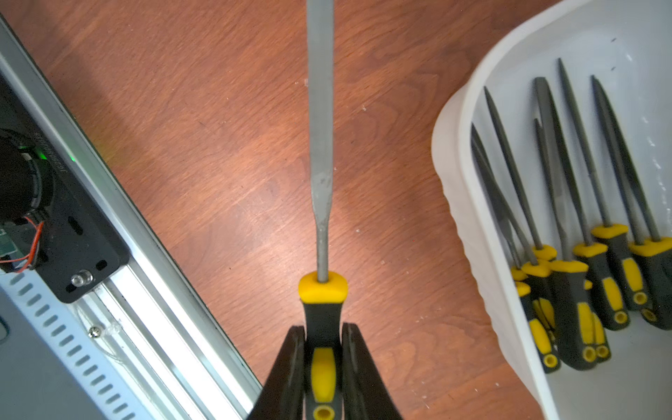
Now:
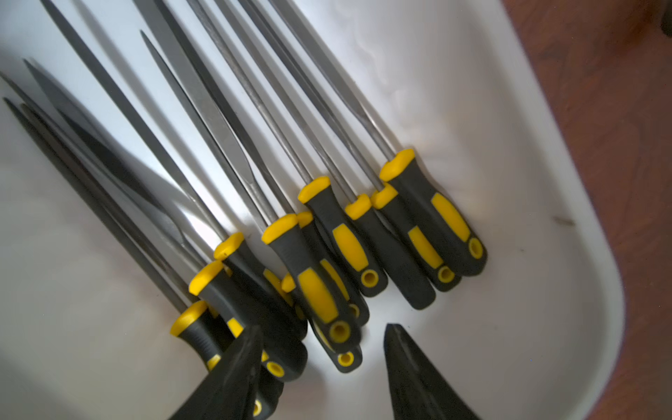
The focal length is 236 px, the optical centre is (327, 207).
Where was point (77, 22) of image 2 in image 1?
[503, 106]
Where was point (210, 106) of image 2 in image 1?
[557, 165]
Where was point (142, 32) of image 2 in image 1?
[536, 117]
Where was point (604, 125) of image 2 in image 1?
out of view
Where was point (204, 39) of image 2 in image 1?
[568, 128]
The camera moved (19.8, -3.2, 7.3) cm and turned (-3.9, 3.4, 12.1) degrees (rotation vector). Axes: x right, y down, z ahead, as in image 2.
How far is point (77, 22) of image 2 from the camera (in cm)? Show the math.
In image 1: (503, 106)
Lens distortion: small, but non-square pixels can throw off triangulation
Depth ≈ 9.5 cm
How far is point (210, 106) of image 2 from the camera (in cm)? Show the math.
In image 1: (557, 165)
Lens distortion: small, but non-square pixels can throw off triangulation
Depth ≈ 10.4 cm
